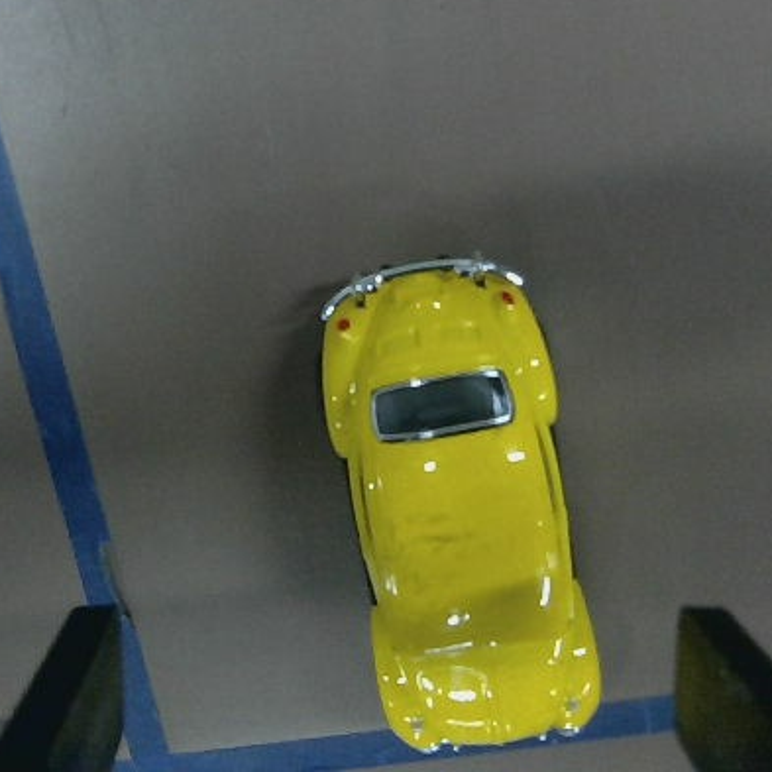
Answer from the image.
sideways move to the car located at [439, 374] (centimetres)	right 1
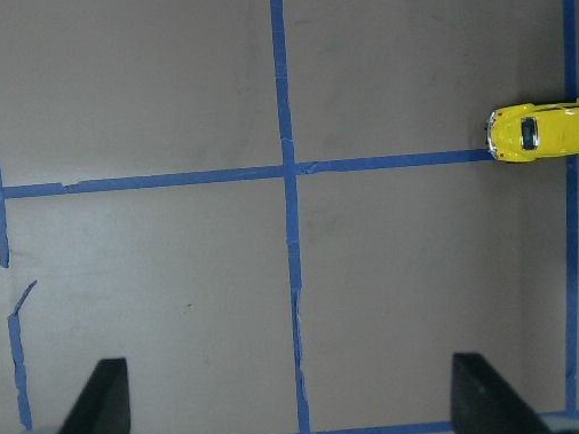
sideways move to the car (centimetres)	right 21
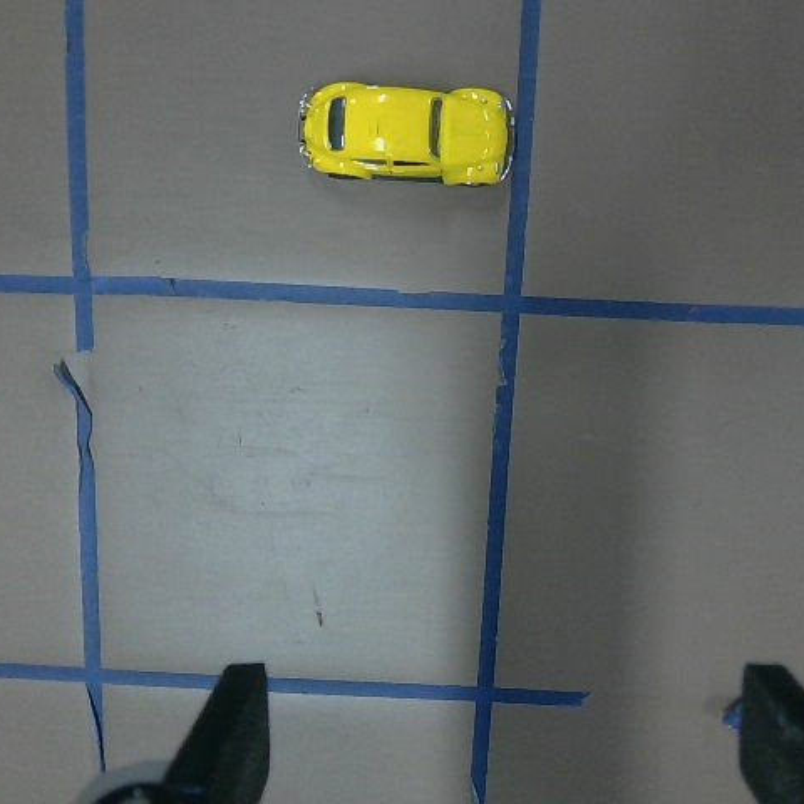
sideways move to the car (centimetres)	left 5
